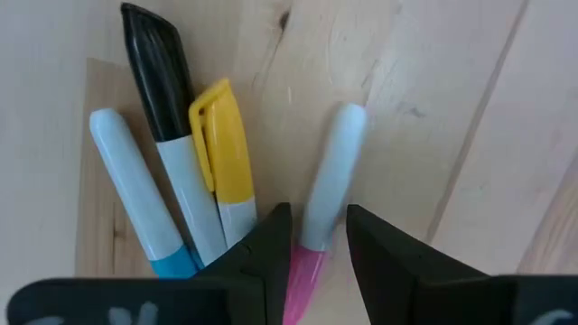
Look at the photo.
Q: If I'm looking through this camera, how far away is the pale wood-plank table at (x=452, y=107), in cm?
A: 10.0 centimetres.
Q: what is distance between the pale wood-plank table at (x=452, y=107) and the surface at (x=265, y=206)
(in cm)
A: 7.3 centimetres.
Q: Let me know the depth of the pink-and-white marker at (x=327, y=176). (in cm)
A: 10.1 centimetres.
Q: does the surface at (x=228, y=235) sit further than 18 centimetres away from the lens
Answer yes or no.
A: No.
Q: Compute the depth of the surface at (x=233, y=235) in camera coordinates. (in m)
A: 0.096 metres.
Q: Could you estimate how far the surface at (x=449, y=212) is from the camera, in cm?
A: 11.3 centimetres.
